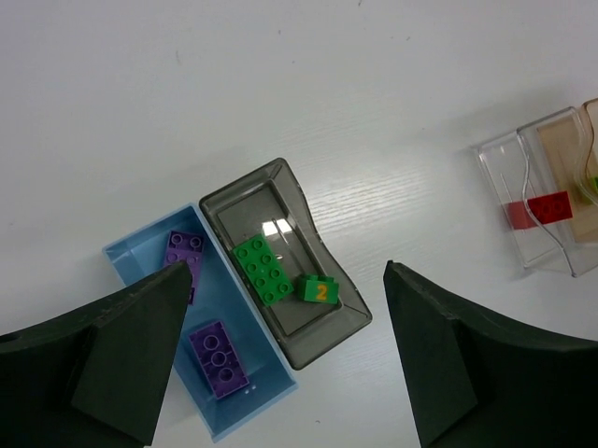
A gripper closing on the purple brick at pixel 210,343 needs an opening of about 3.0 centimetres.
In reality, the small green brick at pixel 254,256 is 3.1 centimetres wide.
Looking through the camera, the purple brick at pixel 210,343 is about 31.5 centimetres away.
Lengthwise, the small green brick at pixel 254,256 comes in at around 6.3 centimetres.
